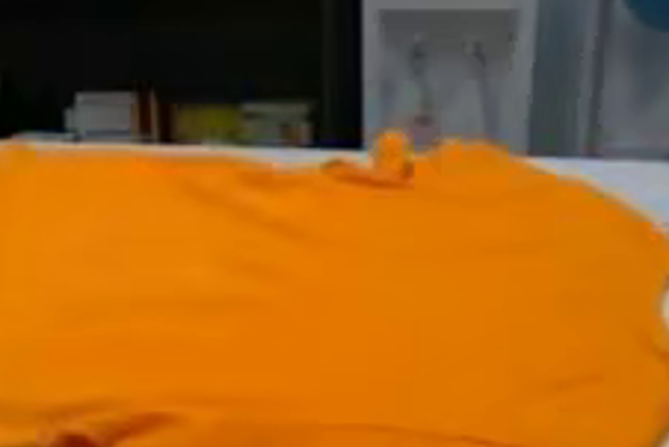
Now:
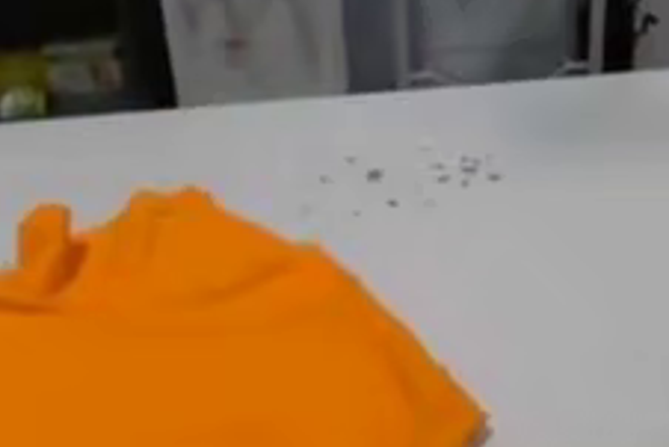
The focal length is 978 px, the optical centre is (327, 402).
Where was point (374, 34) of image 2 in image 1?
[556, 126]
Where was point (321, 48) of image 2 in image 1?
[505, 134]
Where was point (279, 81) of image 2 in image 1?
hidden
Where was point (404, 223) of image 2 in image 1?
hidden
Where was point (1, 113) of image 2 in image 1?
hidden
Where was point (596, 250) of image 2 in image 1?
out of view
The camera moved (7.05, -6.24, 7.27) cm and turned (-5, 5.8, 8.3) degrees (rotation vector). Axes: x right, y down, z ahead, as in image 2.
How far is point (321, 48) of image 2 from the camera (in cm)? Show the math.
Same point in image 1: (505, 134)
Lens distortion: small
Corrected for the turn = (505, 134) rotated by (5, -5.8, -8.3) degrees = (361, 27)
Parallax in x = 361 - 321 = 40 px
Pixels from centre = 361 - 327 = 34 px
Depth = (focal length * move right - pixels from centre * move ahead) / parallax = (978 * 7.05 - 34 * 7.27) / 40 = (6894.9 - 247.18) / 40 = 6647.72 / 40 = 166.2 cm
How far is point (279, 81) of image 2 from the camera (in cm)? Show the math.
Same point in image 1: hidden, so can't triangulate
Depth by eye: about 167.7 cm
